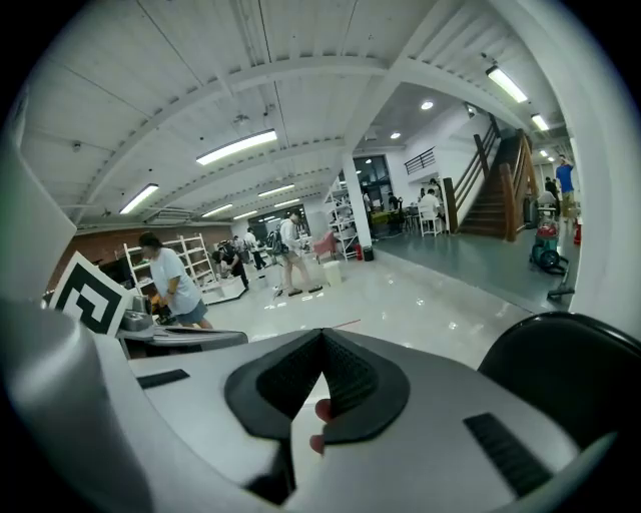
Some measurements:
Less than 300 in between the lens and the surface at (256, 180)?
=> Yes.
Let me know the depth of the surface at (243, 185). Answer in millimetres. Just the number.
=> 4072
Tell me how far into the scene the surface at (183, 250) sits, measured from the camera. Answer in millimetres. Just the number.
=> 3779
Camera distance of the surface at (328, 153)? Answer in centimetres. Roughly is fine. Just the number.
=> 356
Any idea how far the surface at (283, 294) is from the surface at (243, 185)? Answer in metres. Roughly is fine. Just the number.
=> 3.55
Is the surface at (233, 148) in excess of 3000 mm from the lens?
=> No.
